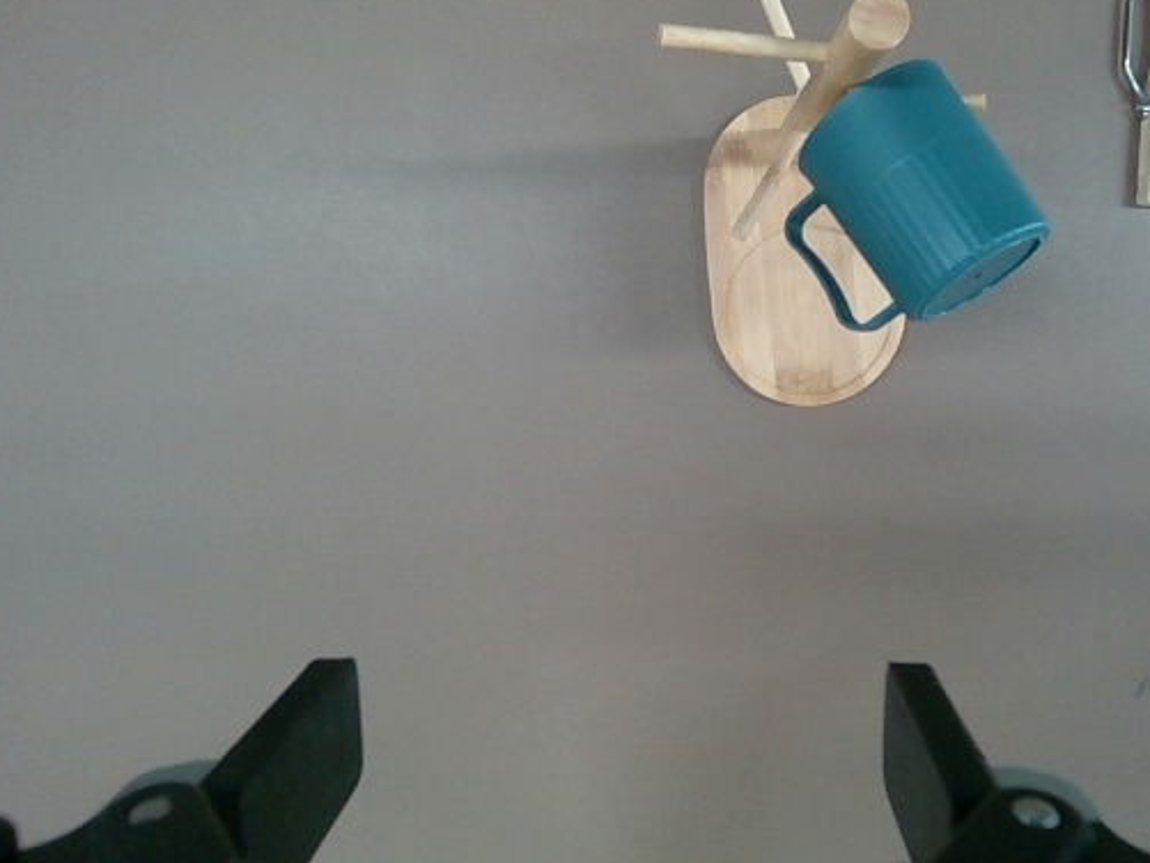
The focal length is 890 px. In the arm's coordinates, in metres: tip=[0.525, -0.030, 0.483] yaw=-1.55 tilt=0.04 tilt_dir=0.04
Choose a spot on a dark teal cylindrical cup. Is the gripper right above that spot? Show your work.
Dark teal cylindrical cup: pixel (903, 161)
Spot straight below the gripper: (665, 435)
Gap right in the image ≈ 0.102 m
Gap up in the image ≈ 0.140 m
Image right, in the arm's axes = (cos(yaw), sin(yaw)) = (cos(-1.55), sin(-1.55)) = (0.021, -1.000)
Image up, in the arm's axes = (-sin(yaw), cos(yaw)) = (1.000, 0.021)
Move = gap right · image right + gap up · image up = 0.102 · (0.021, -1.000) + 0.140 · (1.000, 0.021) = (0.142, -0.099) m
Goal = tip + move = (0.525, -0.030) + (0.142, -0.099) = (0.667, -0.129) m
Distance to move = √(0.142² + (-0.099)²) = 0.173 m
Lined up (within 0.02 m)? 0.173 ≥ 0.02, so no
